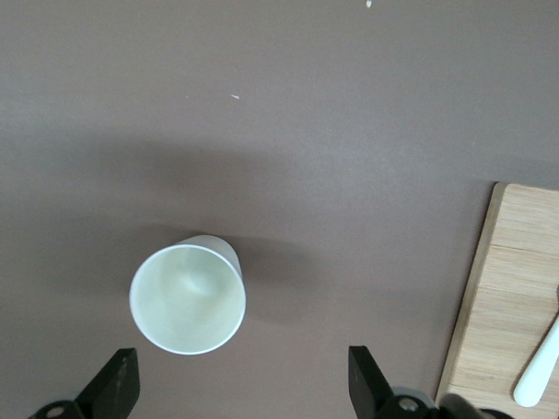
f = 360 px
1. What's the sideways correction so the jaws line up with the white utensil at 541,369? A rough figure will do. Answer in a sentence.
I need to move sideways to line up with the white utensil at 541,369, and the move is 25 centimeters to the right.
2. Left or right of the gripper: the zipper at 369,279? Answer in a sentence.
I can't see the zipper here.
